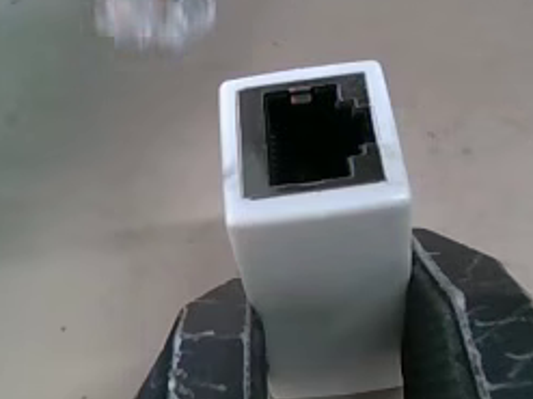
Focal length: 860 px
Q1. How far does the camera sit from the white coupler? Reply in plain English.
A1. Seen from the camera, the white coupler lies at a depth of 8.1 cm.

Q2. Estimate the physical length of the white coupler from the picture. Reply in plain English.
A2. A ruler laid along the white coupler would read about 3.8 cm.

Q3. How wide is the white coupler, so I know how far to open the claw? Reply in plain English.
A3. The breadth of the white coupler is about 1.7 cm.

